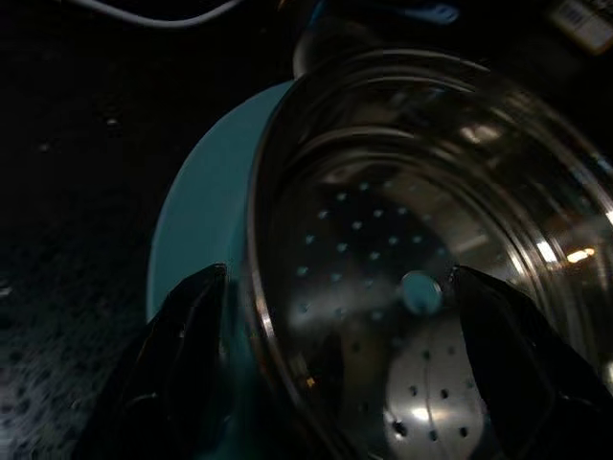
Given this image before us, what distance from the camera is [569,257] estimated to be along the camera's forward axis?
17.8 cm

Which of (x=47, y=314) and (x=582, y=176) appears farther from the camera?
(x=582, y=176)

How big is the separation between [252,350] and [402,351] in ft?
0.264

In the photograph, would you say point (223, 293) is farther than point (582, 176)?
No

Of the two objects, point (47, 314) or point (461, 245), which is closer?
point (47, 314)

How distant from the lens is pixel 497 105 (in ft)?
0.650

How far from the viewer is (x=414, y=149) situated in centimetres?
18.1

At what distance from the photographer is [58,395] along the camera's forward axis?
0.428 feet

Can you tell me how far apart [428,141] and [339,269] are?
75 mm

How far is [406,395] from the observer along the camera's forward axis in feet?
0.475

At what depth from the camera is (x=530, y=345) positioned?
0.076m

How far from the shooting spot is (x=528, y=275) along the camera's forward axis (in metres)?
0.184

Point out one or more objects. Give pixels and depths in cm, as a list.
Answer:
- perforated steel bowl (413, 288): 16.4 cm

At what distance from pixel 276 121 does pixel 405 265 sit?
86mm

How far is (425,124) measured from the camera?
0.584ft

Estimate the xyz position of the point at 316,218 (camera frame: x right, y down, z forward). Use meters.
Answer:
(0.004, -0.001, 0.162)

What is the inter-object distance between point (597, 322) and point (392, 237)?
0.118 meters

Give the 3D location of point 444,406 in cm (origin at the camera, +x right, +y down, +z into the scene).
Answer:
(5.1, 6.9, 14.3)
